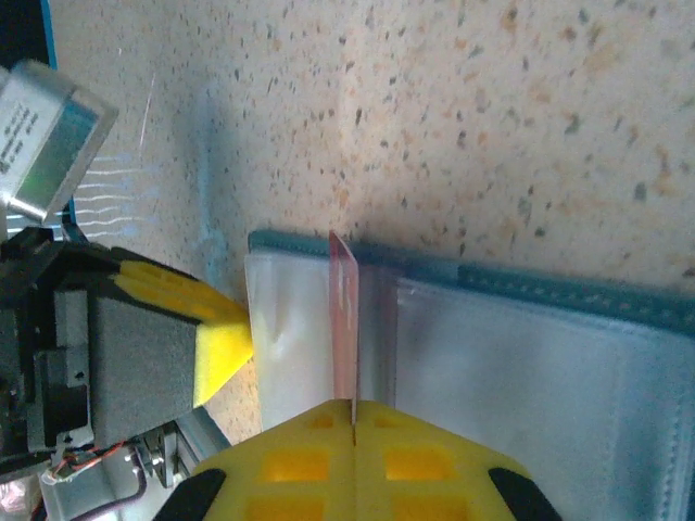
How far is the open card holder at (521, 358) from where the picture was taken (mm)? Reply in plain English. The camera sees the open card holder at (521, 358) at a depth of 93 millimetres.
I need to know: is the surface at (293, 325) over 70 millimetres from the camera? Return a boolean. true
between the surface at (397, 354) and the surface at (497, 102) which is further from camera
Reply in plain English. Of the surface at (397, 354) and the surface at (497, 102), the one sitting further away is the surface at (397, 354).
